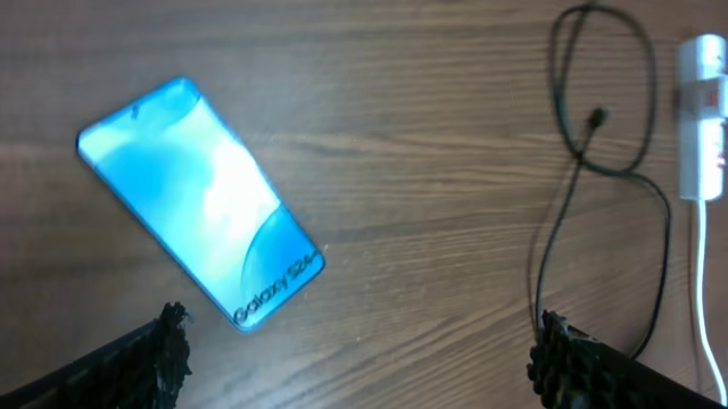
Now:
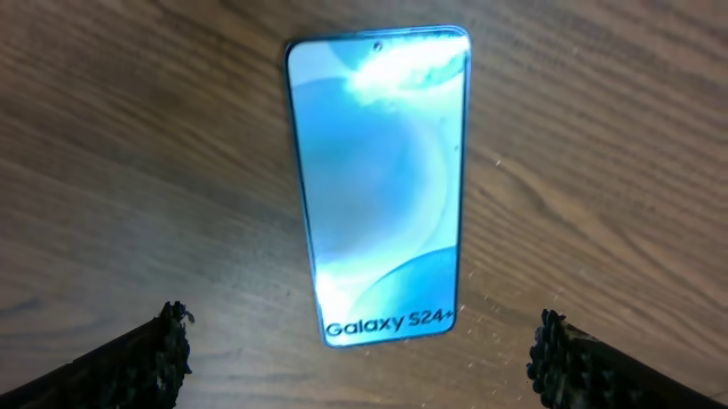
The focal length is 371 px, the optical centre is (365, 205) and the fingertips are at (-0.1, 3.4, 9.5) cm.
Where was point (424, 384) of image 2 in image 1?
[345, 321]
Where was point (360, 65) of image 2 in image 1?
[130, 127]
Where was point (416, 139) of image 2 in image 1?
[197, 152]
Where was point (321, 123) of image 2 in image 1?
[129, 176]
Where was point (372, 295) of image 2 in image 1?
[249, 273]
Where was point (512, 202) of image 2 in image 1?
[301, 157]
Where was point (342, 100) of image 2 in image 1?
[135, 154]
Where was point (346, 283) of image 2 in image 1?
[224, 274]
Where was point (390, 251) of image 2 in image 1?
[238, 234]
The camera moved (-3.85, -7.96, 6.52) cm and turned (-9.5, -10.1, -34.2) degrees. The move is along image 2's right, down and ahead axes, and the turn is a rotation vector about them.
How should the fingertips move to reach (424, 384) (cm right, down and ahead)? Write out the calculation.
In image 1: (345, 321)
Lens distortion: small
Without the rotation = (345, 321) rotated by (9.5, 10.1, 34.2) degrees = (365, 248)
Disparity in y = 248 − 384 = -136 px
Pixels from centre = 248 − 205 = 43 px
Depth = (focal length × move down − pixels from centre × move ahead) ÷ disparity = (371 × (-7.96) − 43 × 6.52) ÷ (-136) = (-2953.16 − 280.36) ÷ (-136) = -3233.52 ÷ (-136) = 23.8 cm
Right of the camera ≈ 3.9 cm
Down from the camera ≈ 11.6 cm
From the fingertips = (right, down, depth) − fingertips = (3.9, 11.6, 23.8) − (-0.1, 3.4, 9.5) = (4.0, 8.2, 14.3) cm
Is that point where the fingertips would close? no
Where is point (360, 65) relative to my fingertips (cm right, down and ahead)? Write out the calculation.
In image 1: (130, 127)
Lens distortion: small
Without the rotation = (130, 127) rotated by (9.5, 10.1, 34.2) degrees = (295, -31)
Disparity in y = -31 − 65 = -96 px
Pixels from centre = -31 − 205 = -236 px
Depth = (focal length × move down − pixels from centre × move ahead) ÷ disparity = (371 × (-7.96) − (-236) × 6.52) ÷ (-96) = (-2953.16 − (-1538.72)) ÷ (-96) = -1414.44 ÷ (-96) = 14.7 cm
Right of the camera = (x − centre x) × depth ÷ focal length = (360 − 365) × 14.7 ÷ 371 = -0.2 cm
Down from the camera = (y − centre y) × depth ÷ focal length = (65 − 205) × 14.7 ÷ 371 = -5.5 cm
From the fingertips = (right, down, depth) − fingertips = (-0.2, -5.5, 14.7) − (-0.1, 3.4, 9.5) = (-0.1, -8.9, 5.2) cm
Is that point where the fingertips would close? no
